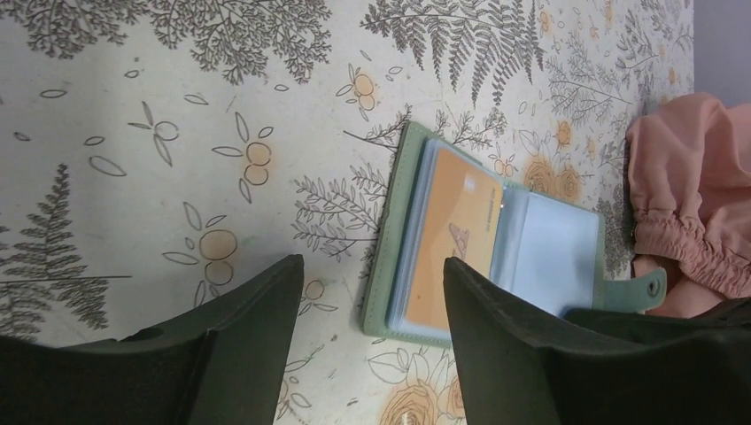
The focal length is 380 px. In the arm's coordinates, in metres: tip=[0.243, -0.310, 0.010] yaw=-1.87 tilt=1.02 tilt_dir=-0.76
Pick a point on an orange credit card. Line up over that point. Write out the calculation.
Orange credit card: pixel (460, 226)
Where the gripper would land: (345, 259)
Offset right in the image ≈ 0.061 m
Offset up in the image ≈ 0.013 m
Image right, in the arm's axes = (cos(yaw), sin(yaw)) = (cos(-1.87), sin(-1.87)) = (-0.295, -0.956)
Image up, in the arm's axes = (-sin(yaw), cos(yaw)) = (0.956, -0.295)
Move = offset right × image right + offset up × image up = 0.061 × (-0.295, -0.956) + 0.013 × (0.956, -0.295) = (-0.006, -0.062) m
Goal = tip + move = (0.243, -0.310) + (-0.006, -0.062) = (0.237, -0.372) m
Distance to move = √((-0.006)² + (-0.062)²) = 0.062 m
Already lined up (within 0.02 m)? 0.062 ≥ 0.02, so no
